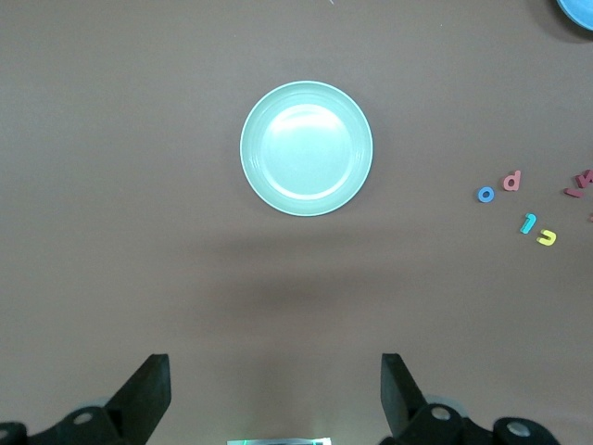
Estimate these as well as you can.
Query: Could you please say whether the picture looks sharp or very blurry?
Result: Fairly sharp.
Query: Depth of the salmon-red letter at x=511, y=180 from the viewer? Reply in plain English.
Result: From where the picture was taken, the salmon-red letter at x=511, y=180 is about 56.5 cm away.
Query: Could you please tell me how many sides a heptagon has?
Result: Seven sides.
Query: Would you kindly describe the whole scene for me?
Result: A pale turquoise plate sits on a plain grey-brown surface, with several small colourful letter-like or number-like pieces scattered to its right. Part of a blue round object shows in the top right corner, and two dark gripper parts reach in from the bottom corners.
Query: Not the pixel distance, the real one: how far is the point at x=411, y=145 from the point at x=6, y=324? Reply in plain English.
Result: The Euclidean distance from the point at x=411, y=145 to the point at x=6, y=324 measures 75.2 cm.
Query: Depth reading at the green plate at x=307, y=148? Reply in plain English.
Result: The green plate at x=307, y=148 lies at roughly 55.4 cm from the camera.
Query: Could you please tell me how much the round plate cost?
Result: I'm afraid the photo can't show what the plate cost.
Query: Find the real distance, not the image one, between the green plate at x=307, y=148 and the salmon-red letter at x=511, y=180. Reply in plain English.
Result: A straight line from the green plate at x=307, y=148 to the salmon-red letter at x=511, y=180 would be 32.9 cm long.
